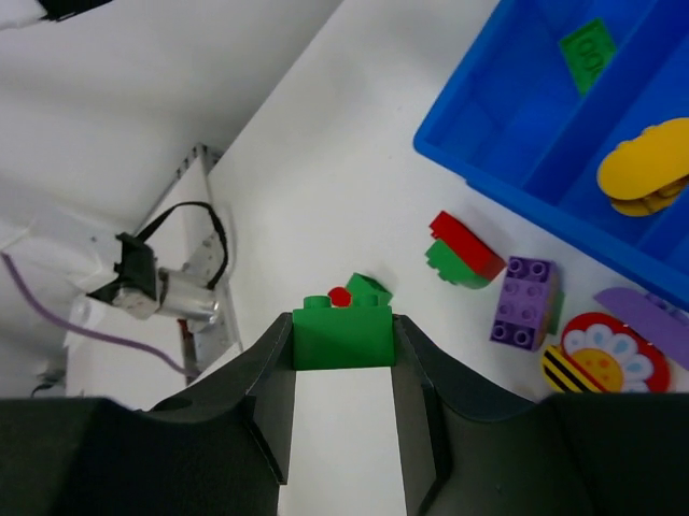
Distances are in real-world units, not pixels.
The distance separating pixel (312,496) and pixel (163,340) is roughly 39.9 cm.
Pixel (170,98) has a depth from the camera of 73.3 cm.
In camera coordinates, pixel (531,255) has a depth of 33.1 cm.
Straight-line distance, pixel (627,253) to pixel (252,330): 43.8 cm.
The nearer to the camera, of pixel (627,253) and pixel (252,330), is pixel (627,253).
